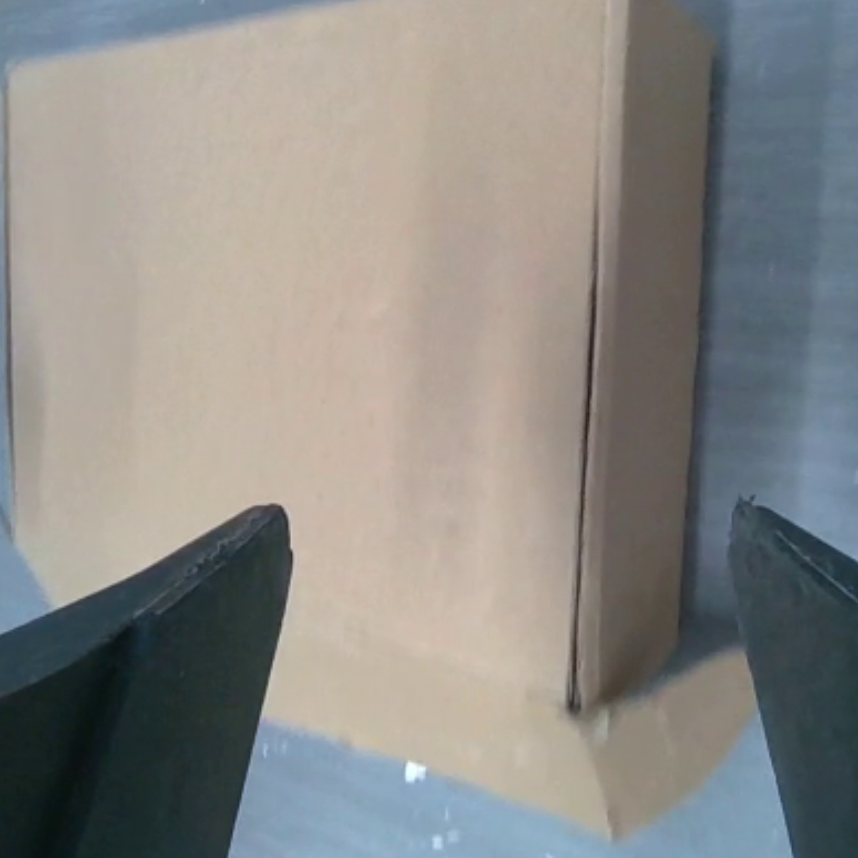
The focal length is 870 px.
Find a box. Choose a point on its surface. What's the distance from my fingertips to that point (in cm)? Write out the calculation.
Where the fingertips would meet: pixel (500, 518), depth ~ 14.9 cm
Box: pixel (355, 258), depth ~ 24.3 cm
Forward = object depth - fingertip depth = 24.3 - 14.9 = 9.4 cm
Right of the fingertips ~ -4.2 cm
Down from the fingertips ~ -6.1 cm
Straight-line distance = sqrt(forward**2 + right**2 + down**2) = sqrt(9.4**2 + (-4.2)**2 + (-6.1)**2) = 12.0 cm
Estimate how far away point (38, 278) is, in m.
0.323
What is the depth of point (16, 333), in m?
0.335
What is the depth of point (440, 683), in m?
0.245
